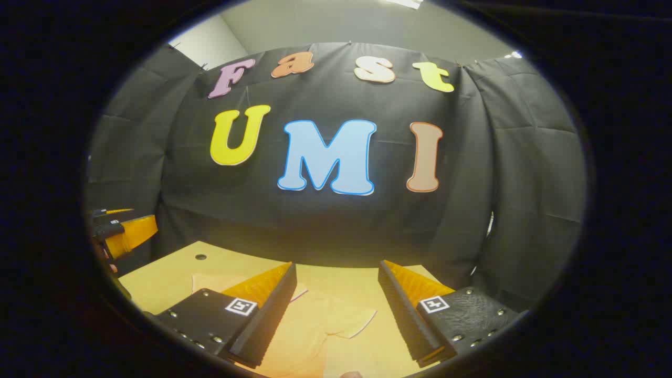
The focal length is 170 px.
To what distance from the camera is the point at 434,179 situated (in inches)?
22.13

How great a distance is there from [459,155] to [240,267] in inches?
39.78

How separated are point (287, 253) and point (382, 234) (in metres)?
0.389

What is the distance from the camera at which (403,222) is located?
605mm

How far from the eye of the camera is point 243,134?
1.928ft

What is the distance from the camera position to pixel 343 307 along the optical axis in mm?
382

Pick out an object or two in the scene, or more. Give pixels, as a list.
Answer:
- table [157,278]
- shirt [315,331]
- sleeve [351,323]

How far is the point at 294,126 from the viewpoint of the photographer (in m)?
0.575

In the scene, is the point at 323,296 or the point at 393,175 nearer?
the point at 323,296

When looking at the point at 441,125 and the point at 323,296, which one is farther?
the point at 441,125

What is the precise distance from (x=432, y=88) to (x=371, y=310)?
38.73 inches

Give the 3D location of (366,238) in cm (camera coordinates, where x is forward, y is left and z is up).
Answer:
(61.7, -11.6, -19.4)

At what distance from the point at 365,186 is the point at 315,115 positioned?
358mm

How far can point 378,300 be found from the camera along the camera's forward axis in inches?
16.39

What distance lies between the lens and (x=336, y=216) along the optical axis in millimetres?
599

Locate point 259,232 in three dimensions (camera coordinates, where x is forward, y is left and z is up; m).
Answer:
(0.608, 0.309, -0.176)

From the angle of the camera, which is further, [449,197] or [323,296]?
[449,197]

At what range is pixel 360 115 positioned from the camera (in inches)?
21.93
